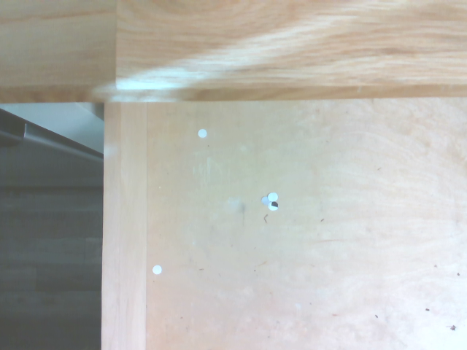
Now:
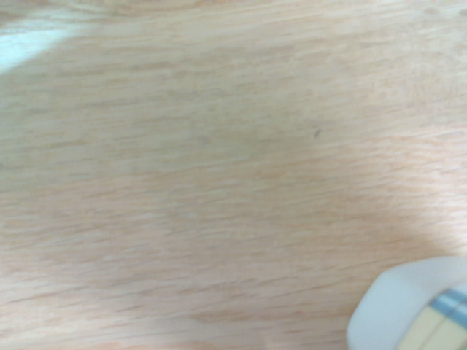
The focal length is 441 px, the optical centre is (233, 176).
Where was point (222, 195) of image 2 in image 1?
out of view
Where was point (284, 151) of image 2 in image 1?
out of view
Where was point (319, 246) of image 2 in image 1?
out of view
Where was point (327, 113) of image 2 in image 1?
out of view
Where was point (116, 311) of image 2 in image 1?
out of view
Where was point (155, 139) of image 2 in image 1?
out of view
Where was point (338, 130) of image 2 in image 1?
out of view
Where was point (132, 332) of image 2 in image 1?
out of view
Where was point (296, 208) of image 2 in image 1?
out of view
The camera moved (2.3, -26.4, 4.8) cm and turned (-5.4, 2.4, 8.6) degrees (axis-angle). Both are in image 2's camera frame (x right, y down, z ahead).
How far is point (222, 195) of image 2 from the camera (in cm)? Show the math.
In image 1: out of view, so can't triangulate
Depth ≈ 15.5 cm
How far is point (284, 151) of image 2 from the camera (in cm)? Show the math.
In image 1: out of view, so can't triangulate
Depth ≈ 15.4 cm
